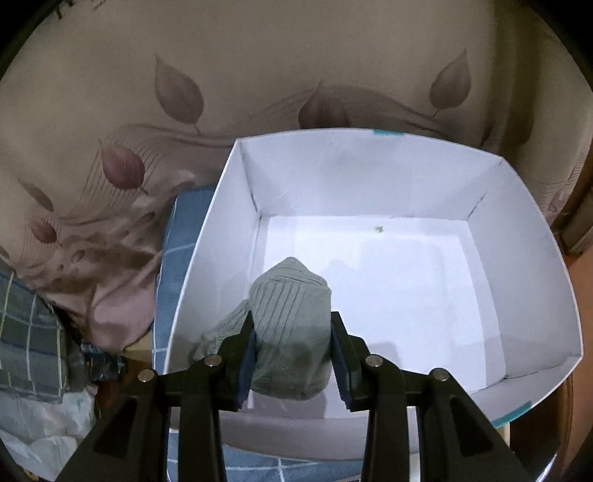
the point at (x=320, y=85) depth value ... 18 cm
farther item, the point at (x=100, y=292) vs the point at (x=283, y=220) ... the point at (x=100, y=292)
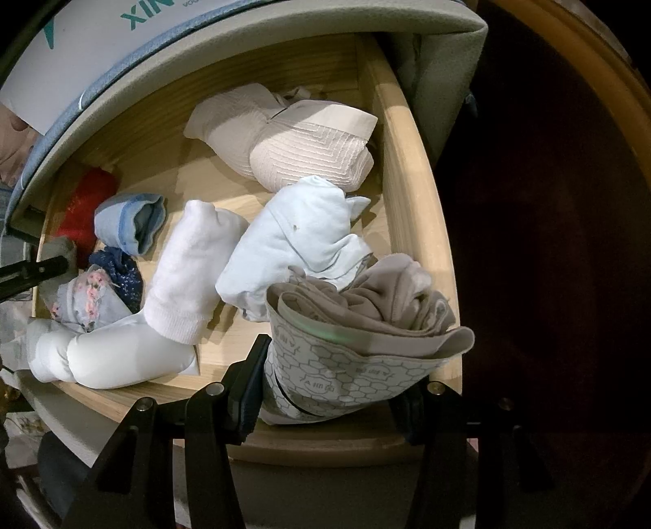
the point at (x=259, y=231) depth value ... 14 cm
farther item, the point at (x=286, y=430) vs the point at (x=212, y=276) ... the point at (x=212, y=276)
